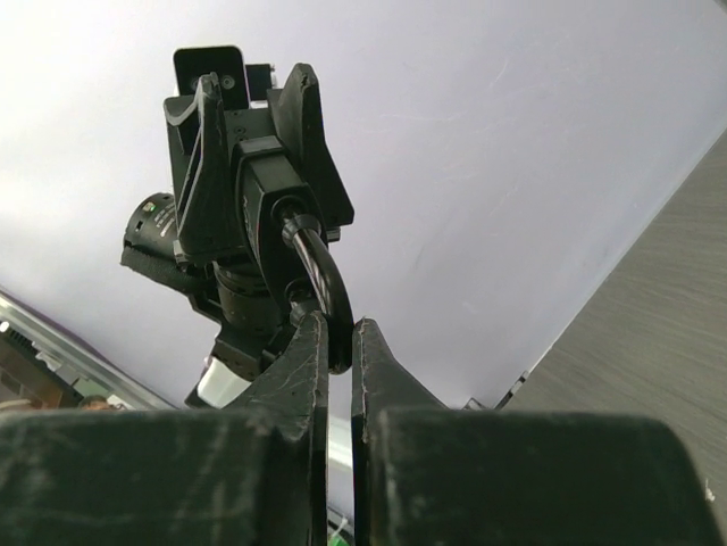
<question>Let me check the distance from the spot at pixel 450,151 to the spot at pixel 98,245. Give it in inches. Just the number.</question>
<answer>21.1</answer>
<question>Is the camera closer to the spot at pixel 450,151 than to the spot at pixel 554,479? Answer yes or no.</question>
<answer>No</answer>
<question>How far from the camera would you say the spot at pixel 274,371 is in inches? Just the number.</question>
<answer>3.9</answer>
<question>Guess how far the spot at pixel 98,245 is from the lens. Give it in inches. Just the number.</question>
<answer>27.6</answer>
